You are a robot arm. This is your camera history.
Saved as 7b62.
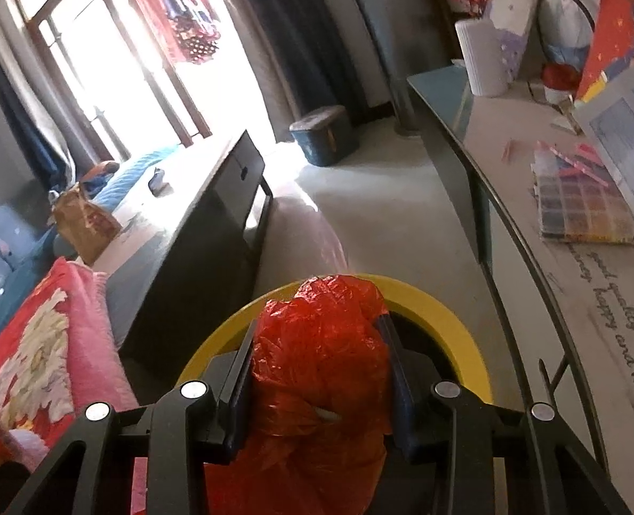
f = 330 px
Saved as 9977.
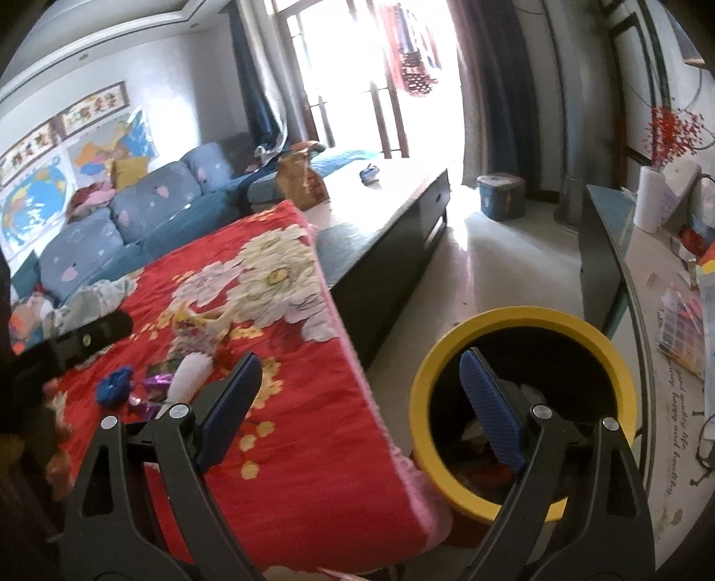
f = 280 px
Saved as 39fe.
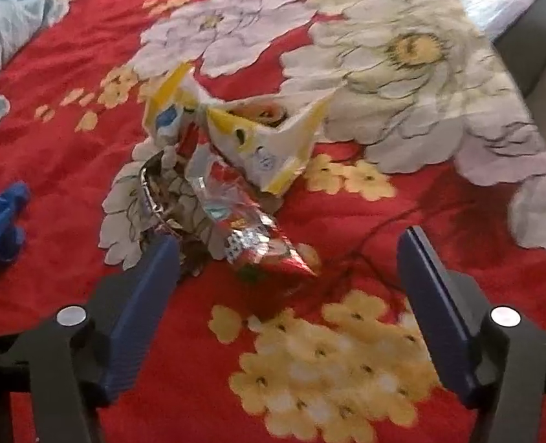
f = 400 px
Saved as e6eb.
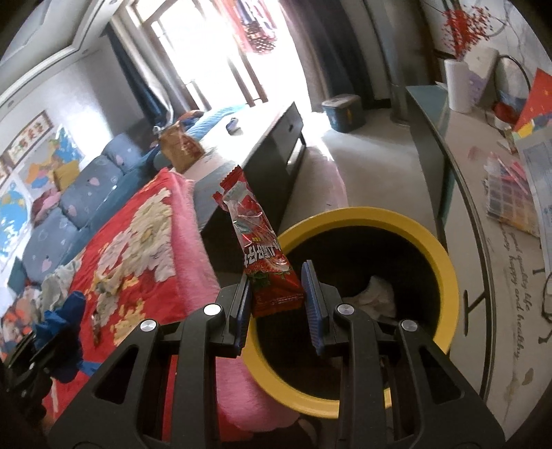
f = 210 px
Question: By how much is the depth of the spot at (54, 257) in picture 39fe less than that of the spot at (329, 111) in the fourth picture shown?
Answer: 51.6 inches

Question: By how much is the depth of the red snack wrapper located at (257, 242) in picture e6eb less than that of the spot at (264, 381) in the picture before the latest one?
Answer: 1.1 inches

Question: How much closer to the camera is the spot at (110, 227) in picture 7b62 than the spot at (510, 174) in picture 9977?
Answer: 21.5 inches

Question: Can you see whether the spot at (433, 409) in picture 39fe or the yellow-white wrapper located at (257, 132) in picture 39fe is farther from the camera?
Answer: The yellow-white wrapper located at (257, 132) in picture 39fe

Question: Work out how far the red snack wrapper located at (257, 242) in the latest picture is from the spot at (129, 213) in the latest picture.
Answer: Around 24.4 inches

